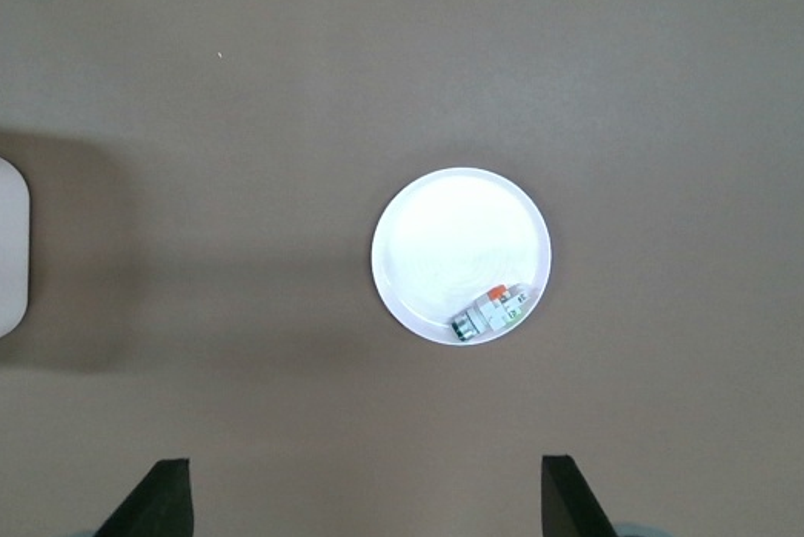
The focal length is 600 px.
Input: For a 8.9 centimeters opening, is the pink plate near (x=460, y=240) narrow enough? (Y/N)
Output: N
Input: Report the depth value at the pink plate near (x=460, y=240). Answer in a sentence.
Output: Looking through the camera, the pink plate near (x=460, y=240) is about 62.5 centimeters away.
